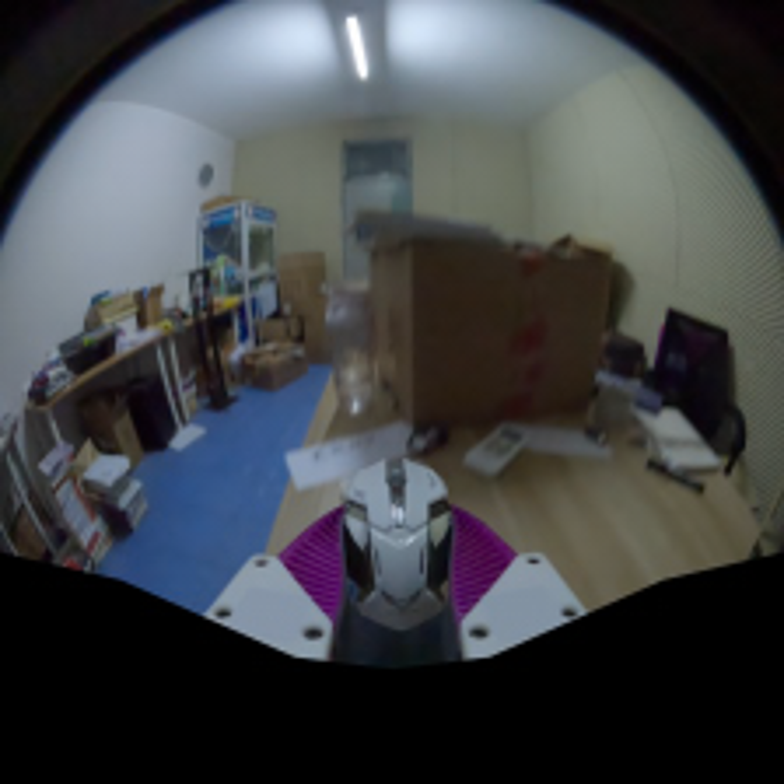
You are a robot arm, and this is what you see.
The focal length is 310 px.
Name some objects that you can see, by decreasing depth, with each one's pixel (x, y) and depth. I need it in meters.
- brown cardboard box: [316, 344]; 3.236 m
- brown cardboard box: [271, 330]; 3.032 m
- brown cardboard box: [302, 278]; 3.027 m
- brown cardboard box: [264, 369]; 2.515 m
- brown cardboard box: [148, 309]; 1.690 m
- clear plastic bottle: [348, 313]; 0.532 m
- white paper sheet: [537, 439]; 0.484 m
- brown cardboard box: [470, 330]; 0.464 m
- white paper sheet: [330, 460]; 0.455 m

